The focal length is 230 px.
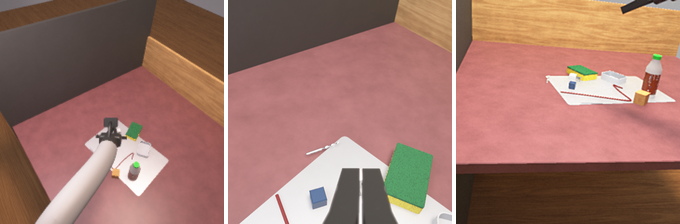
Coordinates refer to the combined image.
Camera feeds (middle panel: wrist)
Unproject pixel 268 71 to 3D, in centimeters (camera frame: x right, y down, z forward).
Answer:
(-19.2, -10.9, 65.5)

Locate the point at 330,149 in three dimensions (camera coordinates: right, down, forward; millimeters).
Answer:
(-18, 77, 483)

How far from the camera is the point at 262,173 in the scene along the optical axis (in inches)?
17.36

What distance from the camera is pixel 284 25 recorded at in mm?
650

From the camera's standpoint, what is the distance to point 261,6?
583mm

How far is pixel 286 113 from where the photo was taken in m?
0.55

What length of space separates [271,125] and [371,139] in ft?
0.72

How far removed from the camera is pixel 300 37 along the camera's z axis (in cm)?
70.7

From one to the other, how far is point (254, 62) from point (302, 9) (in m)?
0.19

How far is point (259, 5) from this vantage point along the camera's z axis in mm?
577

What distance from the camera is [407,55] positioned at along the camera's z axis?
0.77 m

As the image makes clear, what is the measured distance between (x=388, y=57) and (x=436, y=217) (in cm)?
51.8

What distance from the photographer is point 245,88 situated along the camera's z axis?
60.0cm

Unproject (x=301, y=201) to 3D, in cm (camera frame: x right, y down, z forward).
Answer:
(-6.4, 15.1, 40.5)

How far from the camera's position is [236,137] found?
495 mm
